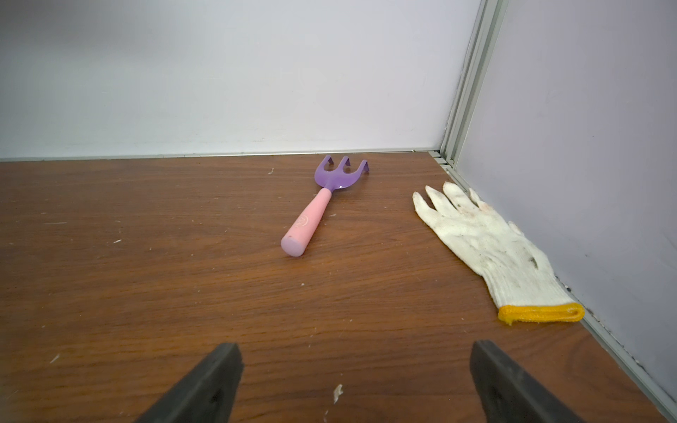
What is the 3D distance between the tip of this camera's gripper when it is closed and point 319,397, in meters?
0.10

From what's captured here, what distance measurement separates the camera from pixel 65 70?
1.206ft

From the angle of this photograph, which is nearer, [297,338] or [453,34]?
[297,338]

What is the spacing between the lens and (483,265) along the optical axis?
26.0 centimetres

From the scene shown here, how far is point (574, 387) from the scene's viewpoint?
18.3 centimetres

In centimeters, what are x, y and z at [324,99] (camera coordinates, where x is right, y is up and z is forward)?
(-4.0, 20.2, 45.5)

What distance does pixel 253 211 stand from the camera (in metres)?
0.33

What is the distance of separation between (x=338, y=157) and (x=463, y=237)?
0.28m

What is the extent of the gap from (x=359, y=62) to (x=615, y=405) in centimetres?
49.8

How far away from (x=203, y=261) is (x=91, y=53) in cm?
37.8

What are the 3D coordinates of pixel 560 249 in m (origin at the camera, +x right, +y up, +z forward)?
(0.287, -0.046, 0.318)

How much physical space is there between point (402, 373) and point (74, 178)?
534 mm

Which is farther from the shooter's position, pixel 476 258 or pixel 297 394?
pixel 476 258

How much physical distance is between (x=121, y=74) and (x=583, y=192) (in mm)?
686

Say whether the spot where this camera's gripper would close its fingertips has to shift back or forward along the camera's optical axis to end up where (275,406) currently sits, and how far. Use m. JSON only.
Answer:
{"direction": "forward", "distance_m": 0.066}

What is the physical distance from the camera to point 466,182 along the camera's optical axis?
18.34 inches

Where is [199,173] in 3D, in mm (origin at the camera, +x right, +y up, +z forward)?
(-250, 62, 405)

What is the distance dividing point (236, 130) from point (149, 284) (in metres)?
0.31

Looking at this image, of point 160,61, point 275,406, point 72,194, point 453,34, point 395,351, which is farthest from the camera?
point 453,34

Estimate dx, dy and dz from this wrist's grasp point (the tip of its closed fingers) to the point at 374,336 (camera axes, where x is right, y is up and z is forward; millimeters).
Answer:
(24, -49, 108)

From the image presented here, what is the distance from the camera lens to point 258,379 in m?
0.17

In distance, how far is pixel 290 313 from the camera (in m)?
0.21

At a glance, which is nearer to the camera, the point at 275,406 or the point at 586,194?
the point at 275,406

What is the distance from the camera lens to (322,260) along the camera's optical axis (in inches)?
10.45

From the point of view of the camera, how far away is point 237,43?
38.9 centimetres

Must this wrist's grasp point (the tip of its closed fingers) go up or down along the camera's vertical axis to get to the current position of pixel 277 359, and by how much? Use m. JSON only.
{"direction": "down", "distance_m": 0.056}

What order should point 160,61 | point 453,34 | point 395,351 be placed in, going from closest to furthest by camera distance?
point 395,351 → point 160,61 → point 453,34
